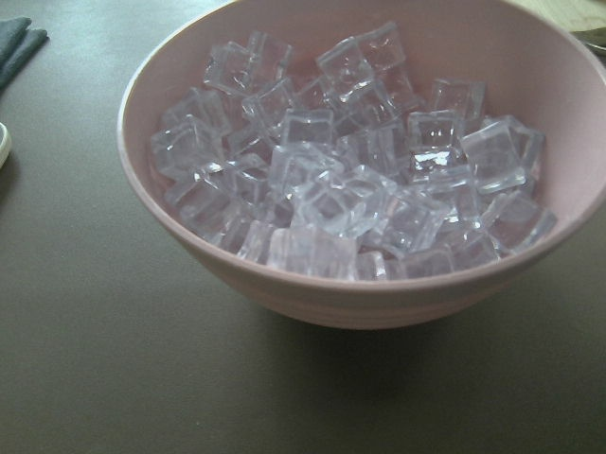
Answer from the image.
**Find the distance between the spot at [133, 24] and the camera.**
422 mm

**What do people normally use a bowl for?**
A bowl is normally used to hold, mix or serve food or other loose items.

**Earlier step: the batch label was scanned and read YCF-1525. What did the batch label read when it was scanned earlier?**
YCF-1525

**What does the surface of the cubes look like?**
They look smooth, glossy and see-through, with bright reflections on some faces.

**Measure the spot at [386, 113] to the spot at [541, 258], straight line.**
133 mm

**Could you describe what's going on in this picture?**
A pink bowl filled with clear, ice-like cubes sits on a dark grey surface. A bit of dark fabric-like material shows at the upper left, with part of a pale, rounded object below it at the left edge. At the upper right there is a light tan surface with part of a dark object on it.

